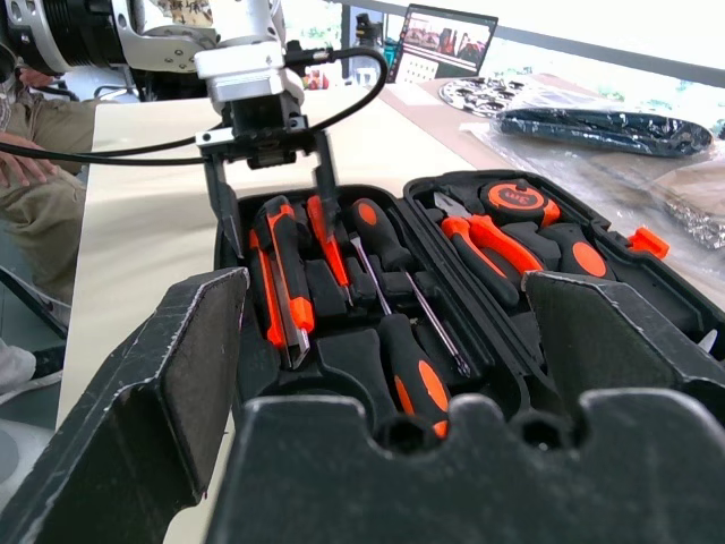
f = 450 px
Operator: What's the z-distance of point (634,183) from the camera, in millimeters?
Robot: 429
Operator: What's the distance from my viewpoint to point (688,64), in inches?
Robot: 29.6
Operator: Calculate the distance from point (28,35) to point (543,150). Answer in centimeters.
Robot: 48.9
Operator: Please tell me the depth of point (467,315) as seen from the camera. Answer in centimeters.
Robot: 26.7
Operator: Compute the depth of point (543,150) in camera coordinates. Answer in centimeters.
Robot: 52.3
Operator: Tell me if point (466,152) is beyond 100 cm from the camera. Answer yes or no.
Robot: No
